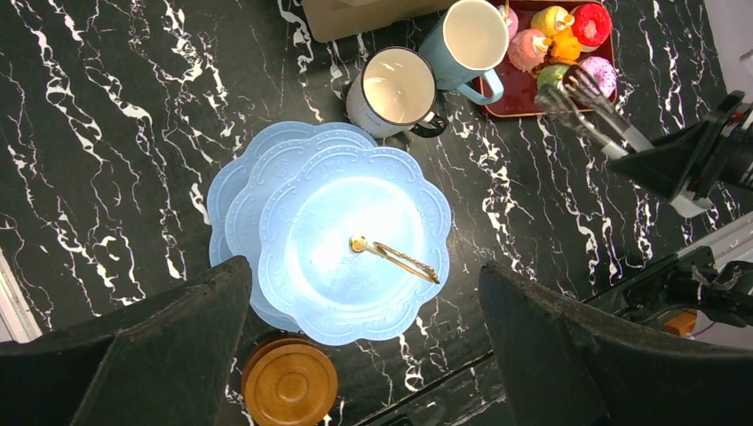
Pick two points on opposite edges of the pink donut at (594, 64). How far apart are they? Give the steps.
Physical size ~ 6.5 cm
Opposite edges: (589, 56), (615, 90)
Apparent size = sqrt((615 - 589)**2 + (90 - 56)**2) = 43 px
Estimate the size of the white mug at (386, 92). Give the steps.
Physical size ~ 10.2 cm
Opposite edges: (348, 92), (436, 92)
Apparent size = 436 - 348 = 88 px
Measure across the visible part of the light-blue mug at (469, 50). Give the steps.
Physical size ~ 9.7 cm
Opposite edges: (422, 45), (504, 54)
Apparent size = sqrt((504 - 422)**2 + (54 - 45)**2) = 82 px
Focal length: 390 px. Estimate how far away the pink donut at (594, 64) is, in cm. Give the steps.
Depth = focal length * physical size / apparent size = 390 * 6.5 / 43 = 59.0 cm
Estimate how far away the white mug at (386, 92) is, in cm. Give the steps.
Depth = focal length * physical size / apparent size = 390 * 10.2 / 88 = 45.2 cm
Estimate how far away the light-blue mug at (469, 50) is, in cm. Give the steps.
Depth = focal length * physical size / apparent size = 390 * 9.7 / 82 = 46.1 cm
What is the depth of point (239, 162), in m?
0.450
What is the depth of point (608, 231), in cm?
62.1
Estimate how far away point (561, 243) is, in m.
0.598
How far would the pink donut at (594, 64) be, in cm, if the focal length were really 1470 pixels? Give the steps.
Depth = focal length * physical size / apparent size = 1470 * 6.5 / 43 = 222.2 cm
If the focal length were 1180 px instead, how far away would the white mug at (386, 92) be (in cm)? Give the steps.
Depth = focal length * physical size / apparent size = 1180 * 10.2 / 88 = 136.8 cm
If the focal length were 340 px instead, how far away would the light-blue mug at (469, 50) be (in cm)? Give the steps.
Depth = focal length * physical size / apparent size = 340 * 9.7 / 82 = 40.2 cm
